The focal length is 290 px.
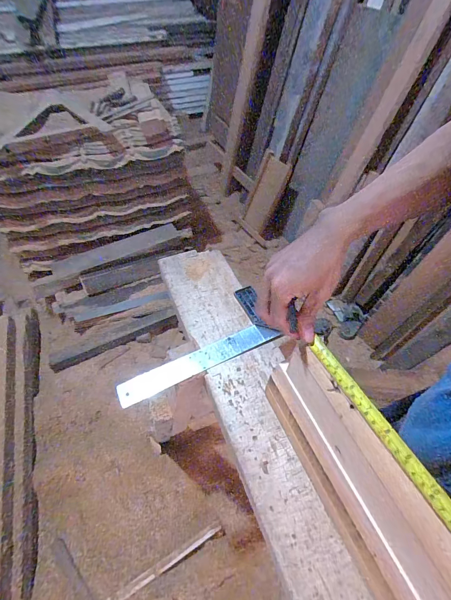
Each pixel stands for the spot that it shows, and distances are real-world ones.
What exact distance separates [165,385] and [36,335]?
45.86 inches

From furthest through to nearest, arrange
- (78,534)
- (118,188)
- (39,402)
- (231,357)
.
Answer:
(118,188) → (39,402) → (78,534) → (231,357)

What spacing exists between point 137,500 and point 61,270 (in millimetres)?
1110

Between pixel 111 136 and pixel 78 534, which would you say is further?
pixel 111 136

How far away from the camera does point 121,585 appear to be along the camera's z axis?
2.780ft

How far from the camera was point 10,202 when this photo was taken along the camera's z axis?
4.157 feet

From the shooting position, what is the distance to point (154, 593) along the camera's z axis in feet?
2.712

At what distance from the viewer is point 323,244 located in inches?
12.62

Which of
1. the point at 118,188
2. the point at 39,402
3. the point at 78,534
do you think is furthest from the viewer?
the point at 118,188

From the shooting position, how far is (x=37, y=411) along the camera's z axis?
1.177 meters

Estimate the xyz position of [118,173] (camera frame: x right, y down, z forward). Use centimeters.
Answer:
(-47.3, -55.9, 130.4)

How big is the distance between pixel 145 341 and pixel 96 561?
2.566 ft

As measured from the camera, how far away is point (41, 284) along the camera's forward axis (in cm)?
148.6

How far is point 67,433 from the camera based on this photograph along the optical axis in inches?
45.30

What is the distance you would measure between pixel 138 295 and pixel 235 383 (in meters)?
1.056

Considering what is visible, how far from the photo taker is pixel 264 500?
1.317 feet

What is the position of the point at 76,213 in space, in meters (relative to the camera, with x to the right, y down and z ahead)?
(-0.703, -0.411, 1.392)

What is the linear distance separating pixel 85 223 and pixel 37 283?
39.8 cm

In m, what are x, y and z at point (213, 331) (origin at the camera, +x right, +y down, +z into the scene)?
(-0.024, 0.060, 0.557)

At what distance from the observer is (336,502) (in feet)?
1.167

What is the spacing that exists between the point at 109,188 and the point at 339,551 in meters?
1.451

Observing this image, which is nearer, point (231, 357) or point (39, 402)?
point (231, 357)
